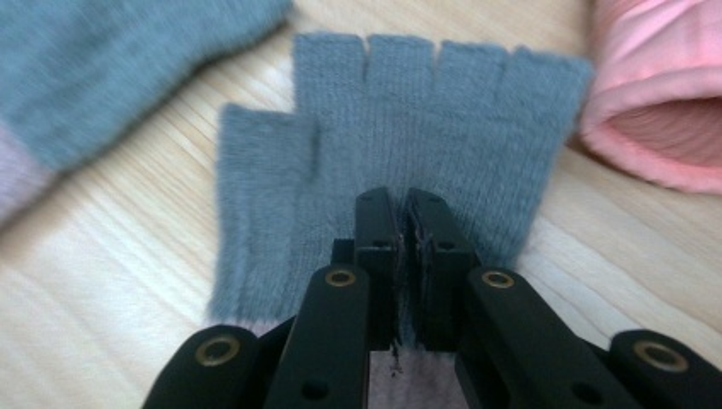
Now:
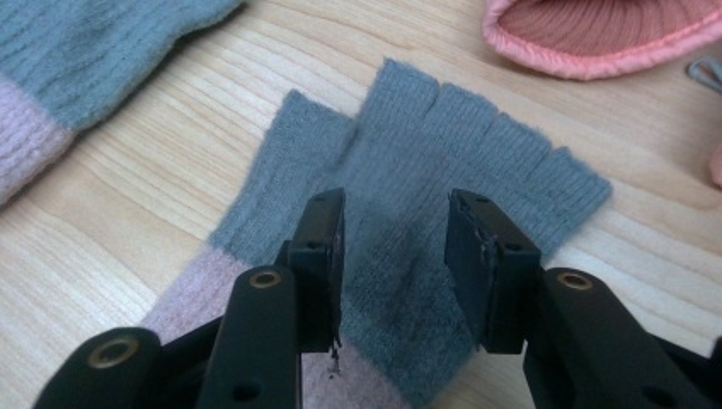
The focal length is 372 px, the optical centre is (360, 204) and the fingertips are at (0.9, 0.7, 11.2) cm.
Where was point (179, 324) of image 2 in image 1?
out of view
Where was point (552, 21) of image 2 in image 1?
[670, 126]
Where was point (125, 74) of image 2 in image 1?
[127, 105]
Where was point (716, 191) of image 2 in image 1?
out of view
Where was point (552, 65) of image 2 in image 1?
[652, 172]
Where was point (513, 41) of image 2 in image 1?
[615, 141]
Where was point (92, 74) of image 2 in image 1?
[86, 99]
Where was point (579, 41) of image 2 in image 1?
[694, 151]
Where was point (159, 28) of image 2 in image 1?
[174, 47]
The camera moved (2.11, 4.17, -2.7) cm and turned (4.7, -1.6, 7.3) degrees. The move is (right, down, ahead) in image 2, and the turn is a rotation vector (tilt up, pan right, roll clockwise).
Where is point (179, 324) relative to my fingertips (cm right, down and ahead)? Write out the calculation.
Same point in image 1: out of view, so can't triangulate
Depth ≈ 12.8 cm
Right of the camera = (x − centre x) × depth ÷ focal length = (179 − 360) × 12.8 ÷ 372 = -6.2 cm
Down from the camera = (y − centre y) × depth ÷ focal length = (324 − 204) × 12.8 ÷ 372 = 4.1 cm
From the fingertips = (right, down, depth) − fingertips = (-6.2, 4.1, 12.8) − (0.9, 0.7, 11.2) = (-7.1, 3.4, 1.6) cm
If I closed now, would that point be between the fingertips? no
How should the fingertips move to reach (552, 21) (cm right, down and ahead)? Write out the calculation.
Same point in image 1: (670, 126)
Lens distortion: small
Without the rotation = (670, 126) rotated by (-4.7, 1.6, -7.3) degrees = (671, 116)
Disparity in x = 671 − 552 = 119 px
Pixels from centre = 671 − 360 = 311 px
Depth = (focal length × move right − pixels from centre × move ahead) ÷ disparity = (372 × 2.11 − 311 × (-2.7)) ÷ 119 = (784.92 − (-839.7)) ÷ 119 = 1624.62 ÷ 119 = 13.7 cm
Right of the camera = (x − centre x) × depth ÷ focal length = (552 − 360) × 13.7 ÷ 372 = 7.1 cm
Down from the camera = (y − centre y) × depth ÷ focal length = (21 − 204) × 13.7 ÷ 372 = -6.7 cm
From the fingertips = (right, down, depth) − fingertips = (7.1, -6.7, 13.7) − (0.9, 0.7, 11.2) = (6.2, -7.4, 2.5) cm
If I closed now, would that point be between the fingertips? no
